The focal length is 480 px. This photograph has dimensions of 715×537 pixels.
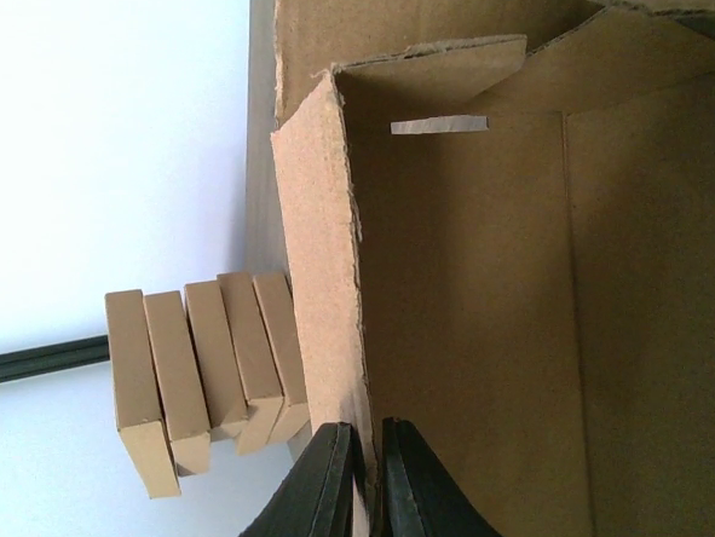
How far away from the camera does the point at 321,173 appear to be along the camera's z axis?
84 millimetres

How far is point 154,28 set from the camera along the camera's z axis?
46.2 centimetres

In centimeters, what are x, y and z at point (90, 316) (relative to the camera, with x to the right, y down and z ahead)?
(-38.7, 6.9, 68.7)

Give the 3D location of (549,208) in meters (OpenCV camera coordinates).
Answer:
(0.061, -0.019, 0.150)

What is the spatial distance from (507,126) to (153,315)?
364 millimetres

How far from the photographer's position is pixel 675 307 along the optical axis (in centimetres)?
12.2

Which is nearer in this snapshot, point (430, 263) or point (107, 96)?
point (430, 263)

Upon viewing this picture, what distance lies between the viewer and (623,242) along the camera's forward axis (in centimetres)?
13.6

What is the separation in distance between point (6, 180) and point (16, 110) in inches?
3.31

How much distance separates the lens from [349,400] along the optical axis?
8.9 centimetres

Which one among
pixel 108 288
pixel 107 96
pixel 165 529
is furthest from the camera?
pixel 108 288

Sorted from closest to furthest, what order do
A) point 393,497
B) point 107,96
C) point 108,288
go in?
point 393,497
point 107,96
point 108,288

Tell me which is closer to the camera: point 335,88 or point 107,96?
point 335,88

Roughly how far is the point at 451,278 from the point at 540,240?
0.110ft

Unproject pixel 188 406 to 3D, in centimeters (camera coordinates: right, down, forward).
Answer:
(-13.8, 11.3, 38.6)

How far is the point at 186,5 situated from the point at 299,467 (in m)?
0.506

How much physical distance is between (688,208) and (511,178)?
0.048 meters

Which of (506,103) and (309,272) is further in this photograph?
(506,103)

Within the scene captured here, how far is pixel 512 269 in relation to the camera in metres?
0.147

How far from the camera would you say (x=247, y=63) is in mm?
520

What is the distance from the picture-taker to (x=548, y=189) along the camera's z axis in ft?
0.490

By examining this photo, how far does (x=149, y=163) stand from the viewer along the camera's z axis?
55.8 centimetres

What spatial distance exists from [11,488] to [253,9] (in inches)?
24.36
